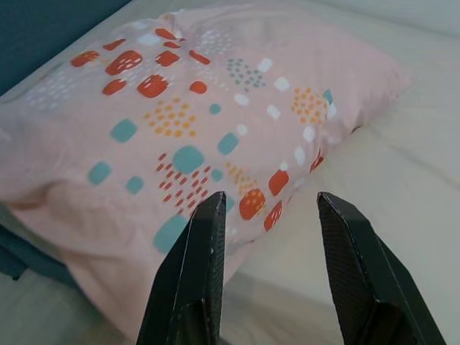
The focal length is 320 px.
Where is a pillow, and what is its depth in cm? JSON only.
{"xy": [192, 104], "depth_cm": 36.0}
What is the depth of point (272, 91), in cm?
41.8
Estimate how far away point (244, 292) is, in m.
0.388
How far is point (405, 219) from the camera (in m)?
0.461
